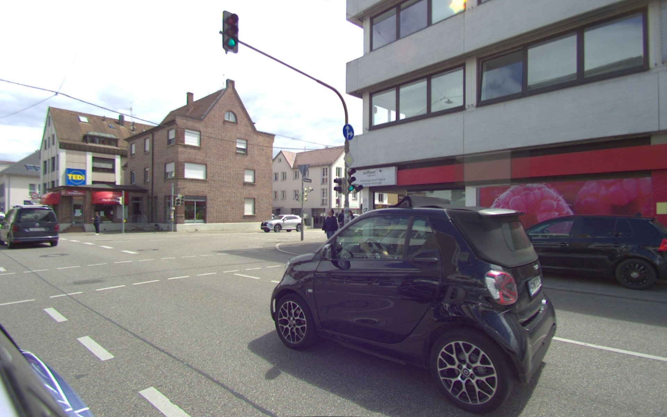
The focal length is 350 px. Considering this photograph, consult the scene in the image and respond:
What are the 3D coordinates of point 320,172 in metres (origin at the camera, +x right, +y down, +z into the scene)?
(-0.99, -4.37, 44.77)

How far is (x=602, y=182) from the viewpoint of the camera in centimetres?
1027

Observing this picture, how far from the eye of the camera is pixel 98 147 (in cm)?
4548

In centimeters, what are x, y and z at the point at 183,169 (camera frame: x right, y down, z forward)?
(-1288, -326, 3077)

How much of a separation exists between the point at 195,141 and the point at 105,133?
2582 cm

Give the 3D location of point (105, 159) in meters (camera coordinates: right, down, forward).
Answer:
(-29.46, -6.17, 45.88)

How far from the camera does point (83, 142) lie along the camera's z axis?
44682 millimetres

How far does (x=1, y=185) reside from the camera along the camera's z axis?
5669 cm

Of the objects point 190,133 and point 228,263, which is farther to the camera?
point 190,133

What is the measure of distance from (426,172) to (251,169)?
25.2 metres

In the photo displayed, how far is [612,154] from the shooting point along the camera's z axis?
983 cm

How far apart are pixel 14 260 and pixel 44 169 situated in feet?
159

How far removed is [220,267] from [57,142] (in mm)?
46646

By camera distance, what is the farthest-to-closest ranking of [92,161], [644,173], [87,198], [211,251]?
[92,161] > [87,198] > [211,251] > [644,173]

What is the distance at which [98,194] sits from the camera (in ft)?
104

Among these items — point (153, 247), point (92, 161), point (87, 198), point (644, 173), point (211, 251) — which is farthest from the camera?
point (92, 161)

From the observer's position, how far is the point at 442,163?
13942 millimetres

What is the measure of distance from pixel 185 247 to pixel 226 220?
17517 mm

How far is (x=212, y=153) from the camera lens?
32.8 meters

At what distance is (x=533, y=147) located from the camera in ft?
37.8

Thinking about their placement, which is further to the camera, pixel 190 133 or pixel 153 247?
pixel 190 133

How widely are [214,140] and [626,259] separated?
3403 cm
